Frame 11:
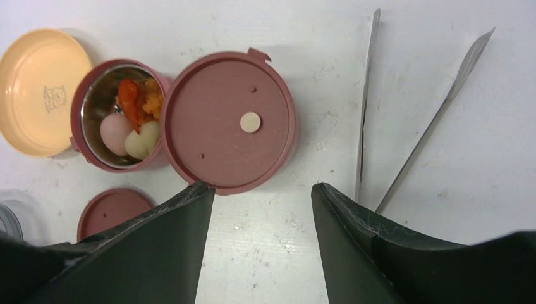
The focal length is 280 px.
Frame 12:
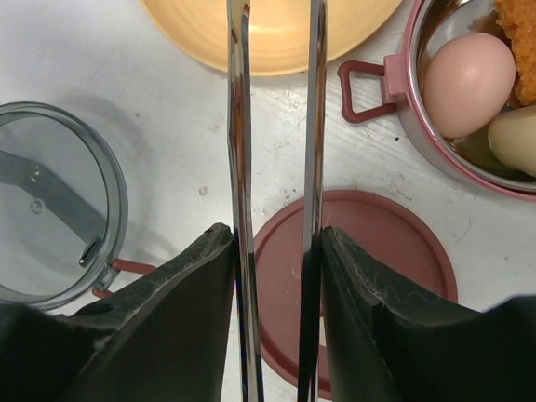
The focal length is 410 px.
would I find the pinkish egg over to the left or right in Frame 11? left
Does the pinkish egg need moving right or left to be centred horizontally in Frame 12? left
